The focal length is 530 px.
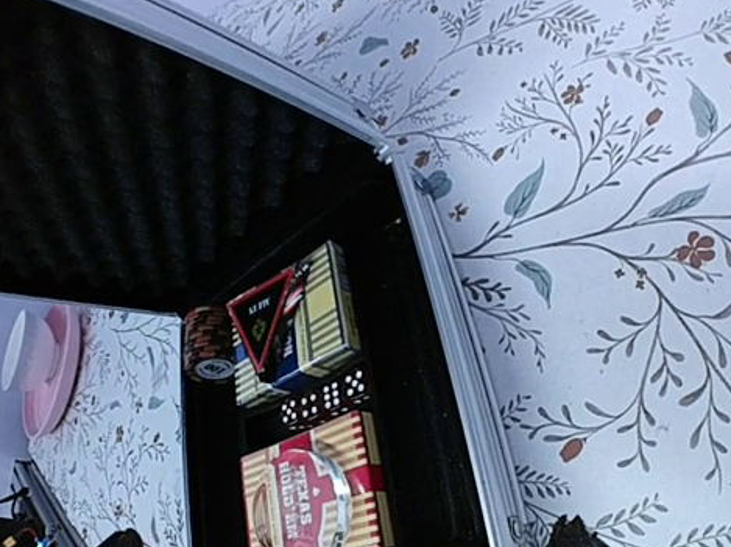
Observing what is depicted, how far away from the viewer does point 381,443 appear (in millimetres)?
234

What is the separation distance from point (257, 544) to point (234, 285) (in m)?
0.157

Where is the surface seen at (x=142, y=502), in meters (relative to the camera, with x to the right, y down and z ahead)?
(-0.187, 0.193, 0.393)

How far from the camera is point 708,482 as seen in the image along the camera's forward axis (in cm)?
15.3

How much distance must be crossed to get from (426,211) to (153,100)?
14.3 cm

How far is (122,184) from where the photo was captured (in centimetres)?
25.1

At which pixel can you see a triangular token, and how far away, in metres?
(262,318), 0.296 metres

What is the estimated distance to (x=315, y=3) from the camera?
0.478 metres

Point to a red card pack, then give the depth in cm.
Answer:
(306,502), 23.5 cm

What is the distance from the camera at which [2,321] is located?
0.704 metres

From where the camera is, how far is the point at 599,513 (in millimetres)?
177

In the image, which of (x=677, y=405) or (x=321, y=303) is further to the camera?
(x=321, y=303)

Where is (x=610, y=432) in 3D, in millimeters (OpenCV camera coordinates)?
(96, 61, 186)

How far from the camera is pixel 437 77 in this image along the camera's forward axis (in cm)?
32.1

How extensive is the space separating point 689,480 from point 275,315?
0.721 ft

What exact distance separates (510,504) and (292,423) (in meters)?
0.128

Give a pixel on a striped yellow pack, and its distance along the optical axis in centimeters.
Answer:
(334,299), 27.0 centimeters

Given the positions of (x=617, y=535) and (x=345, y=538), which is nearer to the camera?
(x=617, y=535)

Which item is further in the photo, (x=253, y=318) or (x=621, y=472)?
(x=253, y=318)

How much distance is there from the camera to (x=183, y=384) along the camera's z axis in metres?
0.327
